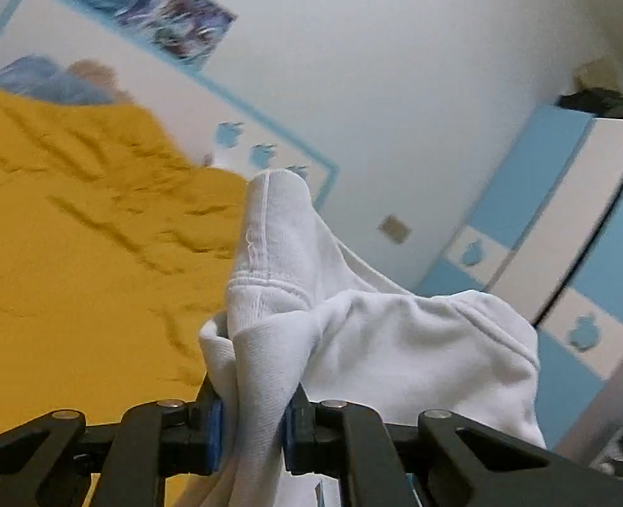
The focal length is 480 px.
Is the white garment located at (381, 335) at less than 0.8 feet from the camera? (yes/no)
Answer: Yes.
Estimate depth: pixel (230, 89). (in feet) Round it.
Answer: About 6 feet.
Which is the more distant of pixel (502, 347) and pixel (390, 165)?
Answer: Pixel (390, 165).
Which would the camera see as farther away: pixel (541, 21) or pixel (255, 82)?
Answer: Pixel (541, 21).
